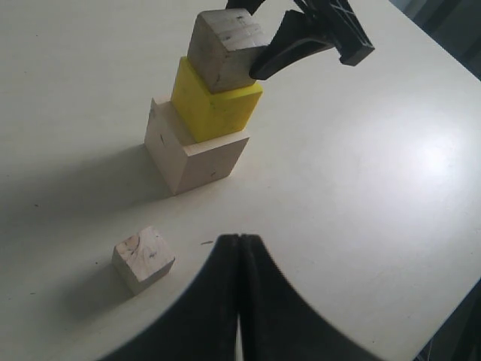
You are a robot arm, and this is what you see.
- For my lab report, what is the width of the smallest bare wood cube located at (143, 258) (cm)? A rough figure will do. Say it as you would aloud.
- Five centimetres.
- Can you measure the greyish grainy cube located at (223, 47) to the smallest bare wood cube located at (143, 258) (cm)? A rough figure will do. Say it as you would aloud.
- Nineteen centimetres.
- Estimate the camera's range to the greyish grainy cube located at (223, 47). Measure in cm. A rough figure will do. Say it as you would aloud.
- Twenty-nine centimetres.
